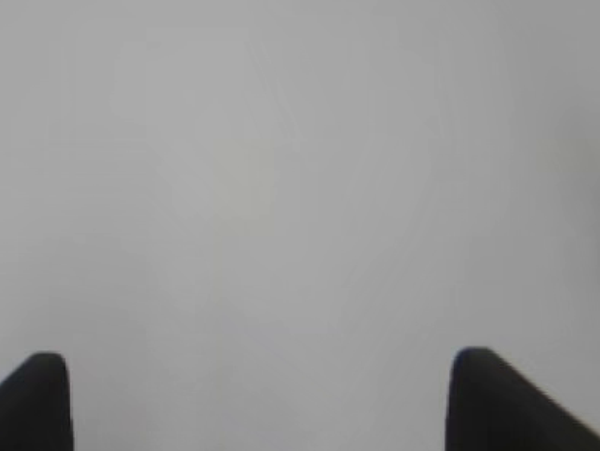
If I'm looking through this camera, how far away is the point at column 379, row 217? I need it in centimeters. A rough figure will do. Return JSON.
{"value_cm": 49}

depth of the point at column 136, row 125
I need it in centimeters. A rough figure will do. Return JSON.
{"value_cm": 52}

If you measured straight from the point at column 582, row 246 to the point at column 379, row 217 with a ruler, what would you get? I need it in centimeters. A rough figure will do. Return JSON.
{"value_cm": 13}

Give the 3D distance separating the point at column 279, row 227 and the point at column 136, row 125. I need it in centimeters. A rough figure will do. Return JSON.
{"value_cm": 14}

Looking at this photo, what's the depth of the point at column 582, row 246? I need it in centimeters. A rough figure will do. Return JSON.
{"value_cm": 49}

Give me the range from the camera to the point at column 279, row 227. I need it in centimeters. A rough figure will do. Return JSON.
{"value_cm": 48}

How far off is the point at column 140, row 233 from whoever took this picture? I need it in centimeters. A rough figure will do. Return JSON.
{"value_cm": 46}

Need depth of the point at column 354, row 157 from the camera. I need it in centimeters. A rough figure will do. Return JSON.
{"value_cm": 53}

